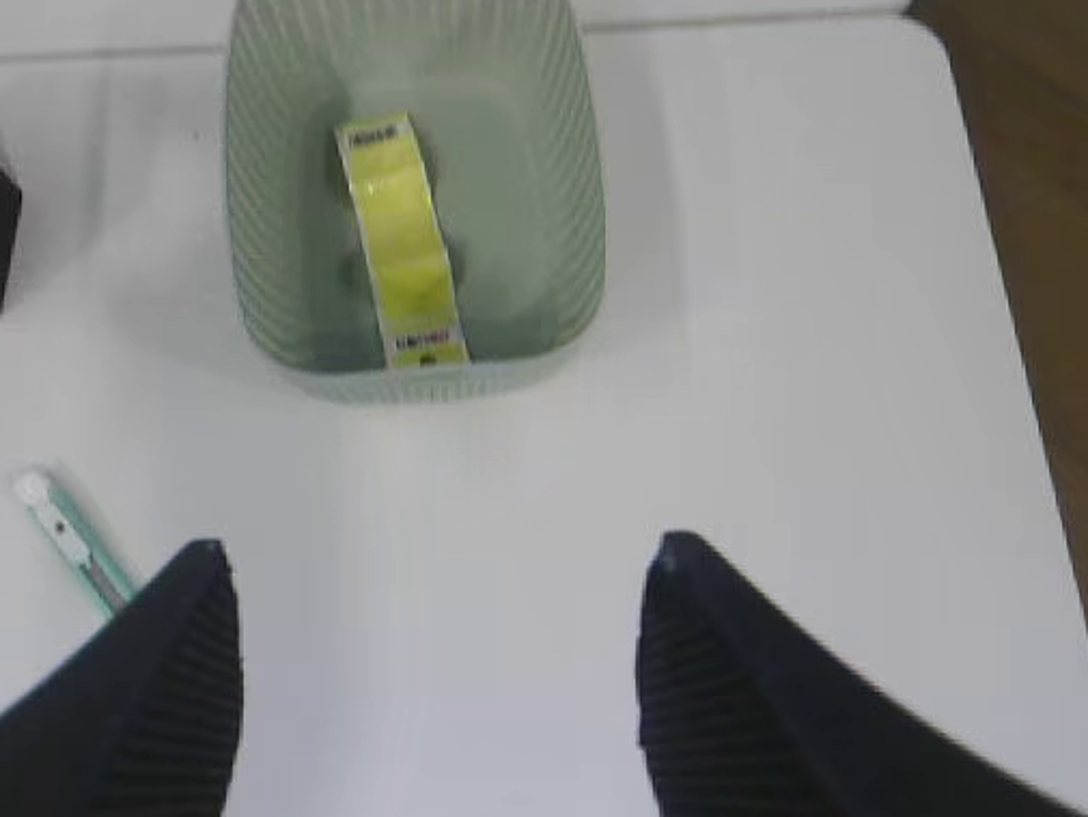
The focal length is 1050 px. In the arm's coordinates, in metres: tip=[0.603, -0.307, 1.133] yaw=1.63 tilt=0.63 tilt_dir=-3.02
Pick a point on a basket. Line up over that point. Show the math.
Basket: pixel (453, 35)
Where the gripper would land: (457, 566)
Error right in the picture ~ 0.003 m
Error up in the picture ~ 0.259 m
Picture right, in the arm's axes = (cos(yaw), sin(yaw)) = (cos(1.63), sin(1.63)) = (-0.059, 0.998)
Picture up, in the arm's axes = (-sin(yaw), cos(yaw)) = (-0.998, -0.059)
Move = error right * picture right + error up * picture up = 0.003 * (-0.059, 0.998) + 0.259 * (-0.998, -0.059) = (-0.259, -0.012) m
Target = tip + move = (0.603, -0.307) + (-0.259, -0.012) = (0.344, -0.319) m
Length of the move = sqrt((-0.259)**2 + (-0.012)**2) = 0.259 m
Lined up before the move (within 0.02 m)? 0.259 >= 0.02, so no
